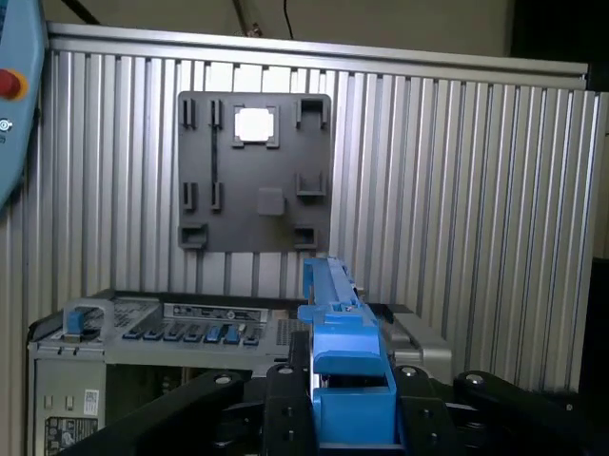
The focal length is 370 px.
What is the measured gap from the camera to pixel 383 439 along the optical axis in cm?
9.1

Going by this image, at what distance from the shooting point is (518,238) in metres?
0.546

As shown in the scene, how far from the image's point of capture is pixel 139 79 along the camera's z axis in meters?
0.504

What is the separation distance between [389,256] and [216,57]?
0.368m

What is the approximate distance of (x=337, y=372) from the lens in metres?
0.098

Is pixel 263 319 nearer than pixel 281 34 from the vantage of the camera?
Yes

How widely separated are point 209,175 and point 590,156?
1.822ft

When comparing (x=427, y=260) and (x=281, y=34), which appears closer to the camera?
(x=427, y=260)

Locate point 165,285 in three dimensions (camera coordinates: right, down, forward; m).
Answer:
(-0.199, 0.078, 0.524)

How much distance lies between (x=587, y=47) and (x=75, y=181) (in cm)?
166.0

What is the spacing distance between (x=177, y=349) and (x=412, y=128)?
1.359 feet

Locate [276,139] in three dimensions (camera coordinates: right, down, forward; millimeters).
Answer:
(-41, -124, 506)

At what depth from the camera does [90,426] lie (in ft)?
1.190

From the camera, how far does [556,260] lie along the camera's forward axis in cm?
55.2

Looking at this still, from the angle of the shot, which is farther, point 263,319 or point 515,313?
point 515,313

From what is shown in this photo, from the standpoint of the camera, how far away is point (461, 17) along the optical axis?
4.418ft

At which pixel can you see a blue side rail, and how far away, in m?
(333, 314), 0.116 m

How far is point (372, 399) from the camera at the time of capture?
3.62 inches
